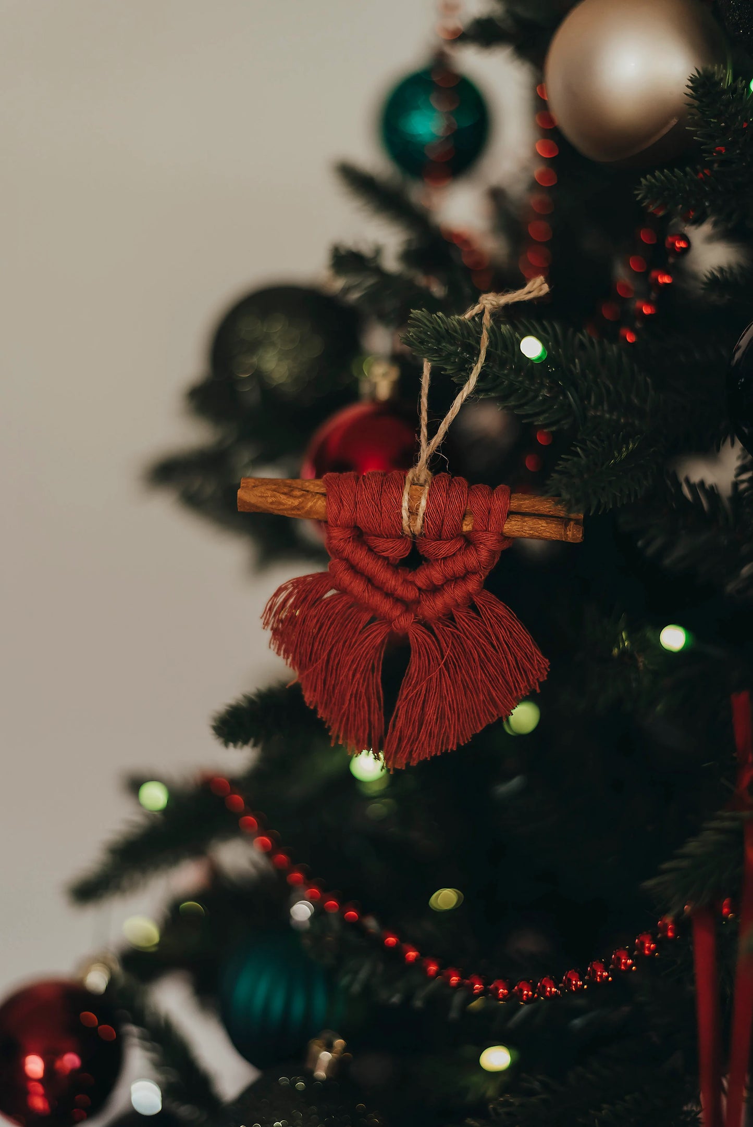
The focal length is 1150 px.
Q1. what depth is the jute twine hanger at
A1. About 27.7 cm.

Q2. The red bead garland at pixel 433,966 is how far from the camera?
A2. 34.3 cm, roughly.

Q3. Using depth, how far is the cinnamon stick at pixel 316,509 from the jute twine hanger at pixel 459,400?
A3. 4.5 cm or so.

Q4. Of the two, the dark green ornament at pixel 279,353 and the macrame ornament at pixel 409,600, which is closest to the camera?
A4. The macrame ornament is closer.

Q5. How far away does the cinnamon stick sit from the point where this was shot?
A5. Estimated at 29.1 cm.

